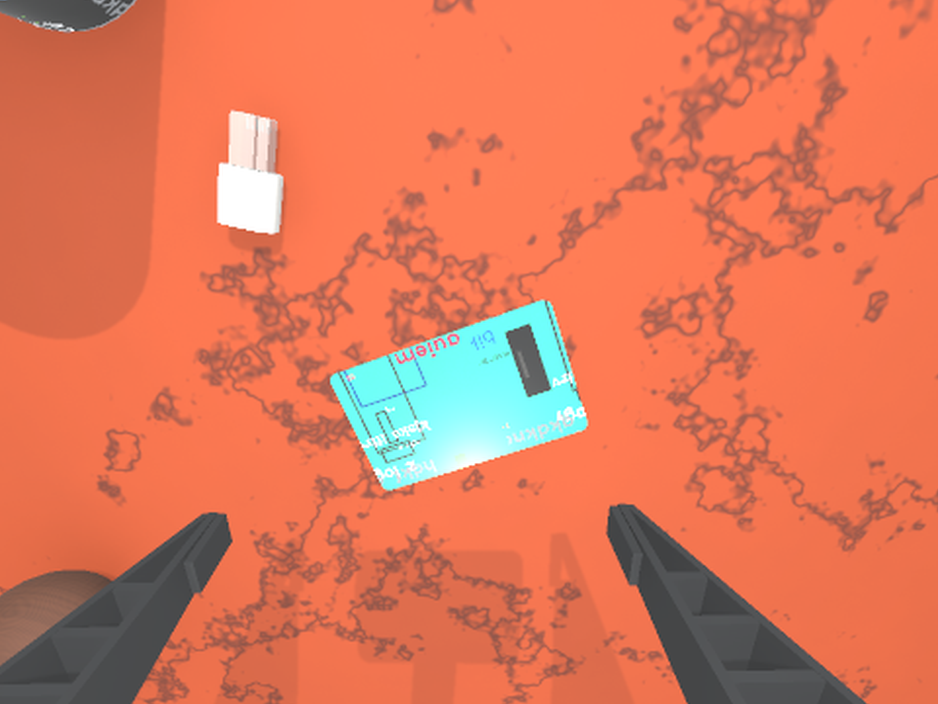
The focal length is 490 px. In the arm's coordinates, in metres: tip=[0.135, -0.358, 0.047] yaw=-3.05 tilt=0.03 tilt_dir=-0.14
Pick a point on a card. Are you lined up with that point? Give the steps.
Card: at (464, 397)
Going straight down, the gripper lands at: (434, 407)
Gap right in the image ≈ 0.011 m
Gap up in the image ≈ 0.004 m
Image right, in the arm's axes = (cos(yaw), sin(yaw)) = (cos(-3.05), sin(-3.05)) = (-0.996, -0.091)
Image up, in the arm's axes = (-sin(yaw), cos(yaw)) = (0.091, -0.996)
Move = gap right × image right + gap up × image up = 0.011 × (-0.996, -0.091) + 0.004 × (0.091, -0.996) = (-0.011, -0.005) m
Target = tip + move = (0.135, -0.358) + (-0.011, -0.005) = (0.124, -0.363) m
Distance to move = √((-0.011)² + (-0.005)²) = 0.012 m
Lined up (within 0.02 m)? 0.012 < 0.02, so yes
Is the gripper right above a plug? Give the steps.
Plug: at (251, 176)
Going straight down, the gripper lands at: (434, 407)
Gap right in the image ≈ -0.052 m
Gap up in the image ≈ 0.082 m
Image right, in the arm's axes = (cos(yaw), sin(yaw)) = (cos(-3.05), sin(-3.05)) = (-0.996, -0.091)
Image up, in the arm's axes = (-sin(yaw), cos(yaw)) = (0.091, -0.996)
Move = gap right × image right + gap up × image up = -0.052 × (-0.996, -0.091) + 0.082 × (0.091, -0.996) = (0.059, -0.077) m
Target = tip + move = (0.135, -0.358) + (0.059, -0.077) = (0.194, -0.435) m
Distance to move = √(0.059² + (-0.077)²) = 0.097 m
Lined up (within 0.02 m)? 0.097 ≥ 0.02, so no
